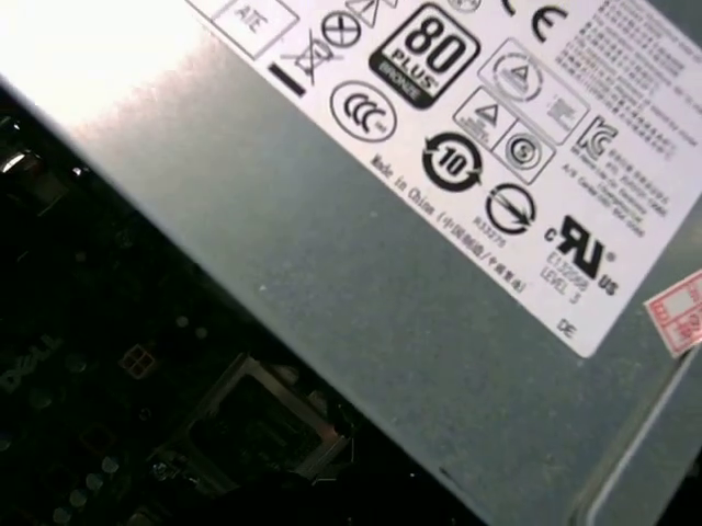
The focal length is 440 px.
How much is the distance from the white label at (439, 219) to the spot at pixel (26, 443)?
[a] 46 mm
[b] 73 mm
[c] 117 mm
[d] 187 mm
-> d
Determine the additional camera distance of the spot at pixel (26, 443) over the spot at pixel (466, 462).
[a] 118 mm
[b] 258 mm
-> a
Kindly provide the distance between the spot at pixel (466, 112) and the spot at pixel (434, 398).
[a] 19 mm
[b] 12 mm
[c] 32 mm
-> c
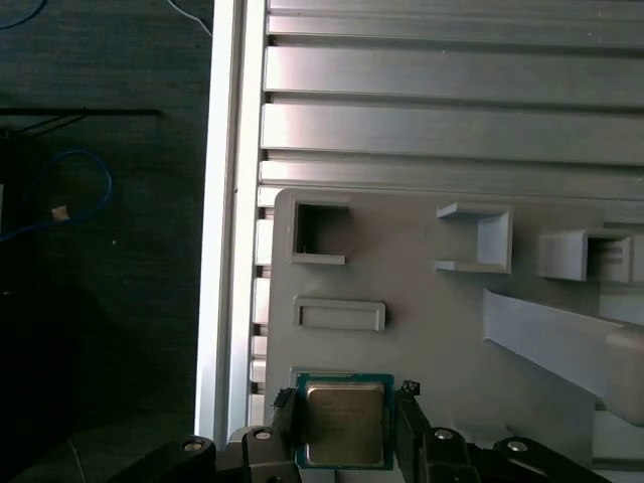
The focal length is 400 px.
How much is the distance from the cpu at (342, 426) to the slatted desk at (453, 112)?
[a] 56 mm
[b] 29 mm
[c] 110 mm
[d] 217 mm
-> d
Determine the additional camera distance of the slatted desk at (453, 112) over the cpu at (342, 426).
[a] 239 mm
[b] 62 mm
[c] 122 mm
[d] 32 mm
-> c
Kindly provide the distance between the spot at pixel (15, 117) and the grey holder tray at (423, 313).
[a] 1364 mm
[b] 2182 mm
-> a
